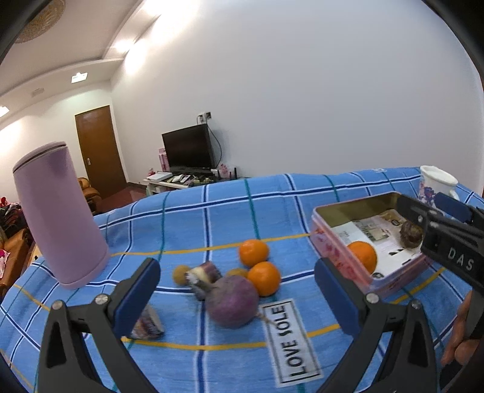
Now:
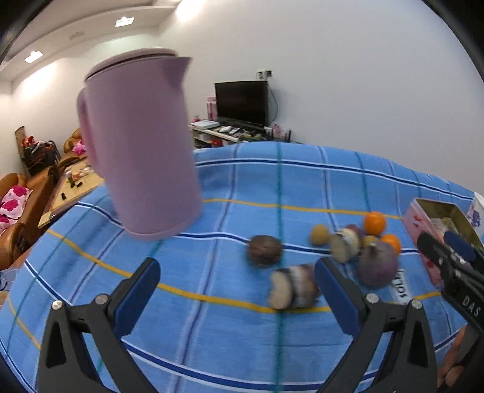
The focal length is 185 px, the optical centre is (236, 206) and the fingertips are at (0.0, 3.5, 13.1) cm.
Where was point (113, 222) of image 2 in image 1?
[53, 277]
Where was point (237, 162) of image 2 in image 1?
[132, 218]
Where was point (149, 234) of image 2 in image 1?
[69, 284]
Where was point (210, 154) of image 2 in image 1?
[115, 214]
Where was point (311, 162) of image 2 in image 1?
[191, 204]
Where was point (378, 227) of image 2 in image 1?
[253, 256]
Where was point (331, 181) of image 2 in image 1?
[211, 218]
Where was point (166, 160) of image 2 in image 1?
[66, 229]
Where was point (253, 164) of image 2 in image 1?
[143, 218]
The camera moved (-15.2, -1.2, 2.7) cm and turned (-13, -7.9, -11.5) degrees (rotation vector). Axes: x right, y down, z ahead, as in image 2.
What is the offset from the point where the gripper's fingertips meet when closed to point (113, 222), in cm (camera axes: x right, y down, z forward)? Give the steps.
In image 1: (53, 277)
Lens distortion: too large to triangulate
Estimated depth ≈ 24.7 cm
Right of the camera ≈ -19.6 cm
Down from the camera ≈ 2.6 cm
Offset = (right, down, depth) - fingertips = (-19.6, 2.6, 24.7) - (0.0, 3.5, 13.1) = (-19.6, -0.9, 11.6) cm
Between the fingers? no
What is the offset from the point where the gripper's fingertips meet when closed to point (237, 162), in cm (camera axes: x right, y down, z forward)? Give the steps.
In image 1: (132, 218)
Lens distortion: too large to triangulate
Estimated depth ≈ 31.1 cm
Right of the camera ≈ 0.1 cm
Down from the camera ≈ -7.6 cm
Offset = (right, down, depth) - fingertips = (0.1, -7.6, 31.1) - (0.0, 3.5, 13.1) = (0.1, -11.1, 18.0) cm
Between the fingers? no
